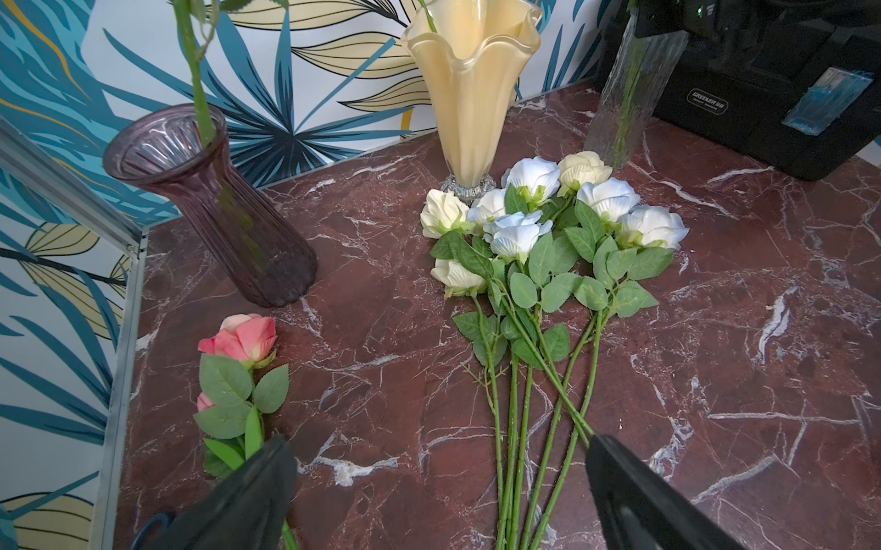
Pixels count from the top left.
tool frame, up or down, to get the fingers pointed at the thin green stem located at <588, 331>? Down.
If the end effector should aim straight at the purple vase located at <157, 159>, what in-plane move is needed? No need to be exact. 26 centimetres to the left, then 5 centimetres up.
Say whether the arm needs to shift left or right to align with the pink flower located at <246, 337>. Left.
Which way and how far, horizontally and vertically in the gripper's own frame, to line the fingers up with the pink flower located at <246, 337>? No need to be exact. 22 centimetres to the left, then 13 centimetres down.
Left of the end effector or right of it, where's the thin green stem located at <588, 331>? Right.
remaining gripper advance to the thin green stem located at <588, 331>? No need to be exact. 24 centimetres.
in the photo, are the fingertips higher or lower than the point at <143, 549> Higher.
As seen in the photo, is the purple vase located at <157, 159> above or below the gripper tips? Above.
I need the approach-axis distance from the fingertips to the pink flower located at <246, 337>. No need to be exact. 22 centimetres.
